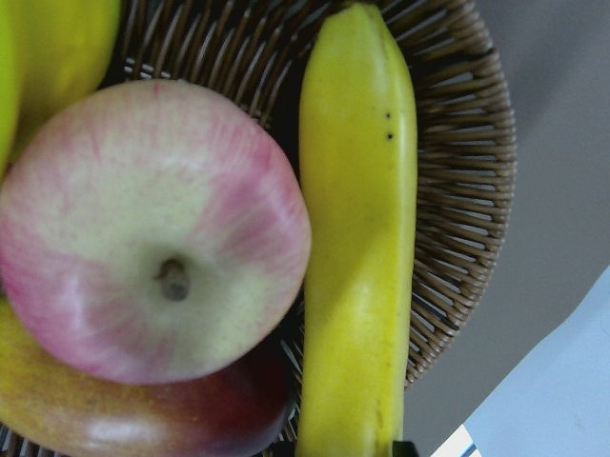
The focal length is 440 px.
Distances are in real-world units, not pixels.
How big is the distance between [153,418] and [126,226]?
0.070 m

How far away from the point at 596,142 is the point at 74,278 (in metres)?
0.226

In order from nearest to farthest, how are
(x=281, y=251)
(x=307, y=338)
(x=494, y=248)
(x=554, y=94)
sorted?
(x=281, y=251) → (x=307, y=338) → (x=494, y=248) → (x=554, y=94)

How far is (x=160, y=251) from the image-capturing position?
10.8 cm

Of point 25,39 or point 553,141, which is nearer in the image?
point 25,39

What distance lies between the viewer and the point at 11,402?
13.6 cm

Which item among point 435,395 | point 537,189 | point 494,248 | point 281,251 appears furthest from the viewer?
point 435,395

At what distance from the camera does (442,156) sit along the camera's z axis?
0.543 ft

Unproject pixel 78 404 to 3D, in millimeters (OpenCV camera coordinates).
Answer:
(-70, 55, 136)

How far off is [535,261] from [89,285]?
22.4 cm

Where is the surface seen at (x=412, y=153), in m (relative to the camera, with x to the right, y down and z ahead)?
(0.031, -0.021, 0.128)

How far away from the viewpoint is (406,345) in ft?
0.457

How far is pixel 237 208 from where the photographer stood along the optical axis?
10.9 cm

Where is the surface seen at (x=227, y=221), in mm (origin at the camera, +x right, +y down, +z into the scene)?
(-19, -1, 109)

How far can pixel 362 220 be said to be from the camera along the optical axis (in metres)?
0.127

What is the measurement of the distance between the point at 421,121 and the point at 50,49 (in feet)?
0.386

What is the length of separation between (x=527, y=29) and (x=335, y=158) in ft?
0.360

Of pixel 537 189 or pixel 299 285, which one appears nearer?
pixel 299 285

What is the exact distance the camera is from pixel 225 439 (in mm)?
148

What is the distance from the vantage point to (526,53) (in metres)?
0.179

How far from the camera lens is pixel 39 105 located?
109mm

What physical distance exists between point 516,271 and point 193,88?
0.204m
